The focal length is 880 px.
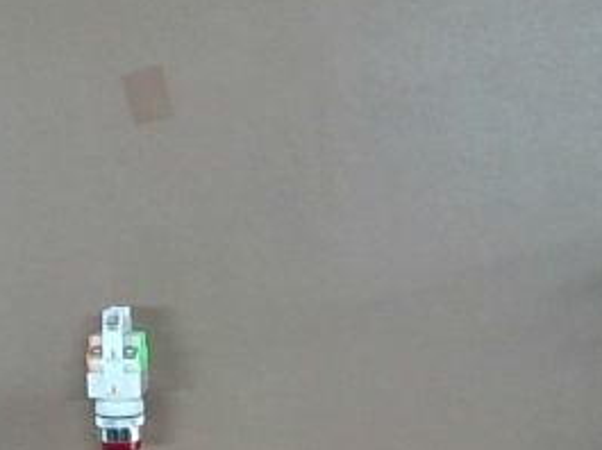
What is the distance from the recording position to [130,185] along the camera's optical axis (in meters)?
0.513

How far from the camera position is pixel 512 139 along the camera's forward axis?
0.524m

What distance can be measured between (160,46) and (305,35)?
0.082m

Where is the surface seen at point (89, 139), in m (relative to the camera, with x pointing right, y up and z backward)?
(-0.123, 0.049, -0.511)

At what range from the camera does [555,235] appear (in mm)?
525

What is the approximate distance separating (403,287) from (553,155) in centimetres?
11.0

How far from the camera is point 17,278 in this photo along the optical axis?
50.9cm

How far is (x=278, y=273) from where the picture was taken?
1.696 feet

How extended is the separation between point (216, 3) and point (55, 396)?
24.6 cm

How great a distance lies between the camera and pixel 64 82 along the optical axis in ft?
1.676

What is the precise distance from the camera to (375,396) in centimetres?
52.0

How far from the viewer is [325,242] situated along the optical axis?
0.518 m

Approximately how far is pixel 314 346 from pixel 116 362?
0.386 feet

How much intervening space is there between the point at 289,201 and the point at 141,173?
8.7 cm

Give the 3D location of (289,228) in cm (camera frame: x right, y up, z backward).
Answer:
(-0.8, -0.3, -51.7)

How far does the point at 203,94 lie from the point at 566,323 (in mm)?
247

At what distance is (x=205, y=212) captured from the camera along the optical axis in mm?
515

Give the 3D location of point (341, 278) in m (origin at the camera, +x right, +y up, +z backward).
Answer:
(0.023, -0.032, -0.519)
